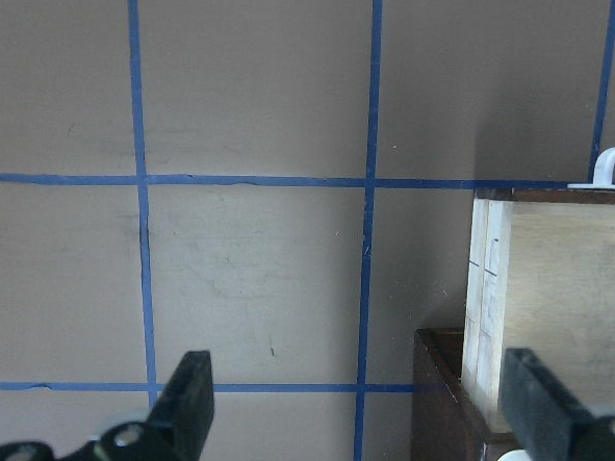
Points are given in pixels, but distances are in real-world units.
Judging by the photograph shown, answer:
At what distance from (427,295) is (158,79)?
1.186ft

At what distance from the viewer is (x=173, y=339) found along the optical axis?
0.54 meters

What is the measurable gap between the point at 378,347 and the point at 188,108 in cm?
32.7

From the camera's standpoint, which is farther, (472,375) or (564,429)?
(472,375)

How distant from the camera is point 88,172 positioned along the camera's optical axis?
1.676 feet

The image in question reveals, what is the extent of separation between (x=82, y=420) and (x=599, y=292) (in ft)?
1.82

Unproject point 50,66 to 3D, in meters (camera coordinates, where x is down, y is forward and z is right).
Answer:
(-0.163, 0.492, -0.255)

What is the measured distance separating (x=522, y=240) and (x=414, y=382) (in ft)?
0.72

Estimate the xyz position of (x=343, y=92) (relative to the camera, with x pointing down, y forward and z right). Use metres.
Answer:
(-0.141, 0.497, 0.037)

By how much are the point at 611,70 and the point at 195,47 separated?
42.6cm

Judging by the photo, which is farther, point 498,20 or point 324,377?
point 324,377

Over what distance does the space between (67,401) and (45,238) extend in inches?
7.39

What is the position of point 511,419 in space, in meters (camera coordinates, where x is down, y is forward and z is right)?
(0.053, 0.134, 0.057)

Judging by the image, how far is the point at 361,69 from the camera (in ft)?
1.62

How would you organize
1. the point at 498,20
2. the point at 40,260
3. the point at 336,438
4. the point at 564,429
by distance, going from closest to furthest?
the point at 564,429
the point at 498,20
the point at 40,260
the point at 336,438

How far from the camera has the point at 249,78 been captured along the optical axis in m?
0.49

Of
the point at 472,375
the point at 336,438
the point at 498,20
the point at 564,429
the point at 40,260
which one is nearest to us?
the point at 564,429

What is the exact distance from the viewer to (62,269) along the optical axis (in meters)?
0.53

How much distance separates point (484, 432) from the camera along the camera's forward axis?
347mm

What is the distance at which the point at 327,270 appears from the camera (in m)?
0.53

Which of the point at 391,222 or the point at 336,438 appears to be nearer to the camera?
the point at 391,222

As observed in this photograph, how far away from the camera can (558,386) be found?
115 mm

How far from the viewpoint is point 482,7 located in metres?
0.48
